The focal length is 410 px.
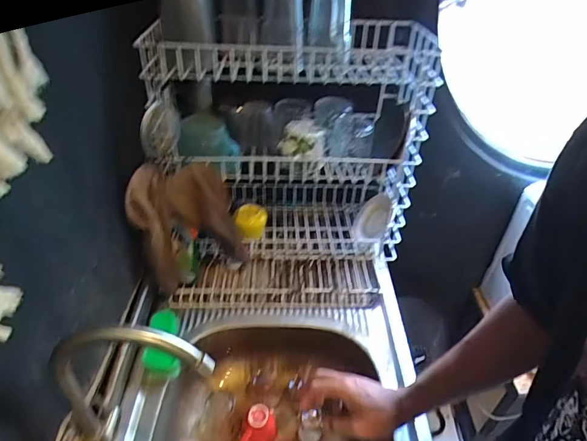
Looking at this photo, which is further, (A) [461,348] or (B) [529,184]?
(B) [529,184]

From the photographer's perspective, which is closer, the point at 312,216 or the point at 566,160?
the point at 566,160

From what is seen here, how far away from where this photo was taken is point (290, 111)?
2.773ft

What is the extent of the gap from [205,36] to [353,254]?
528 mm

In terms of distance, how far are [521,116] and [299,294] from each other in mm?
1073

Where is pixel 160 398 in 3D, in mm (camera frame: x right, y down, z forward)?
(-210, 281, 644)

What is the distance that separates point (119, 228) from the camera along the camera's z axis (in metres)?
0.642

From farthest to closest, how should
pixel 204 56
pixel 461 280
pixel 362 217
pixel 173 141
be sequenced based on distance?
pixel 461 280 → pixel 362 217 → pixel 173 141 → pixel 204 56

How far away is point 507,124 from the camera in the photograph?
4.567 feet

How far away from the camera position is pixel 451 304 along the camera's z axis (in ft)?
4.193

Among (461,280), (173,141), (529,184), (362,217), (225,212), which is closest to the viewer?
(173,141)

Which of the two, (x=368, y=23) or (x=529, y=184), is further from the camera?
(x=529, y=184)

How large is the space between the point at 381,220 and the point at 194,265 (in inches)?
18.02

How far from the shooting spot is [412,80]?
739 mm

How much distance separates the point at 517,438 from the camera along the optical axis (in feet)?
1.441

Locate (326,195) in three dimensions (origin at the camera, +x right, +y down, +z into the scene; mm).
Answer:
(84, -62, 1031)

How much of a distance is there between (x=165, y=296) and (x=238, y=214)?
0.224m

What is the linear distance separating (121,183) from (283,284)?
384 millimetres

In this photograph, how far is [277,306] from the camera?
0.805 m

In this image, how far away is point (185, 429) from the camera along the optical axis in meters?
0.738

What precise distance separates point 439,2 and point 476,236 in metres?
0.622

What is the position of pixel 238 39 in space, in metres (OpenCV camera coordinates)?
(-0.095, -0.311, 0.700)

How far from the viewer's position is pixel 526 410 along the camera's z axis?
422 millimetres
